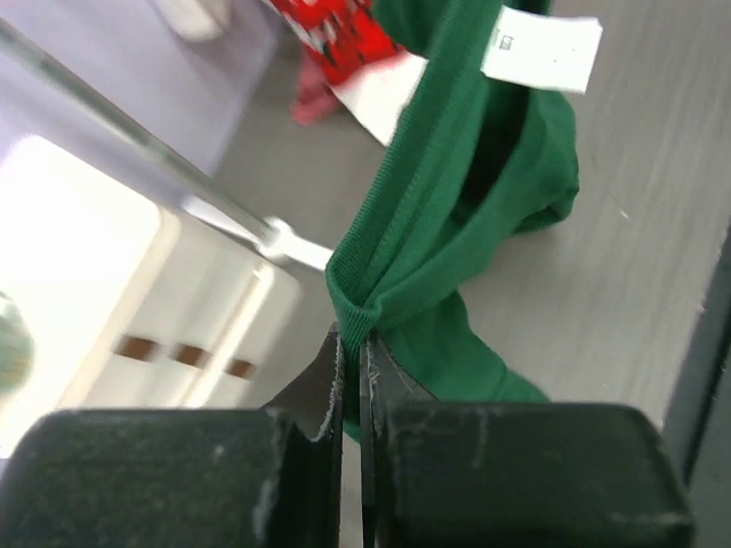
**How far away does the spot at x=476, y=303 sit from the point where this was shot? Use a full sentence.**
The range from the camera to the spot at x=476, y=303 is 53.7 centimeters.

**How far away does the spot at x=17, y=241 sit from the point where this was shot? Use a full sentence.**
The range from the camera to the spot at x=17, y=241 is 46.5 centimeters.

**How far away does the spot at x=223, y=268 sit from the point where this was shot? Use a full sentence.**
The range from the camera to the spot at x=223, y=268 is 50.7 centimeters.

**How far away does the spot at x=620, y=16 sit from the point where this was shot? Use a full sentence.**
The range from the camera to the spot at x=620, y=16 is 56.5 centimeters.

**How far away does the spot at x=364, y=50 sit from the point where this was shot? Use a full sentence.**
The range from the camera to the spot at x=364, y=50 is 59.6 centimeters.

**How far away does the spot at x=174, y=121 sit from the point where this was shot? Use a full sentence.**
The range from the camera to the spot at x=174, y=121 is 66.5 centimeters.

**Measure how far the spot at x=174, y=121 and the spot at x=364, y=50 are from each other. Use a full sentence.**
A straight line from the spot at x=174, y=121 to the spot at x=364, y=50 would be 30.2 centimeters long.

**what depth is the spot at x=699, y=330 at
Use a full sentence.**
The spot at x=699, y=330 appears at a camera distance of 45.6 centimeters.

